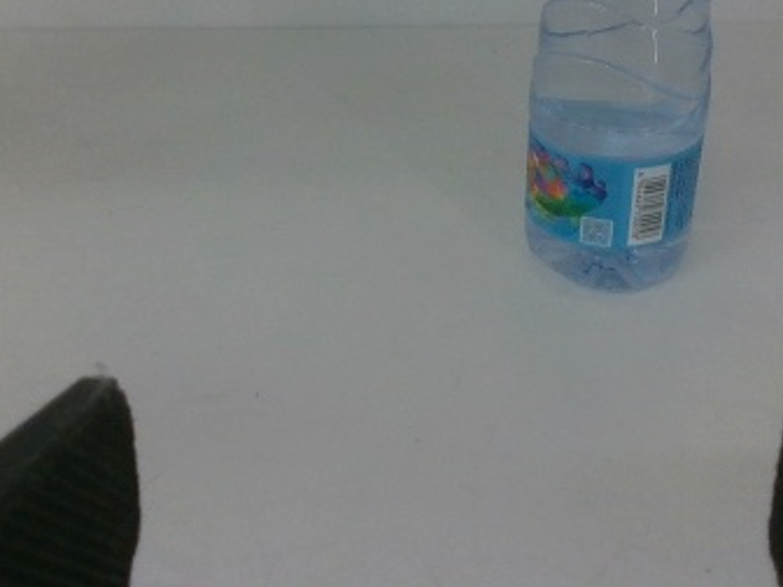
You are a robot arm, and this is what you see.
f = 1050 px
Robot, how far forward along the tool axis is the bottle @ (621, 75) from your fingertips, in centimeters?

24.9 centimeters

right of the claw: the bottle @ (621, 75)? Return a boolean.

true

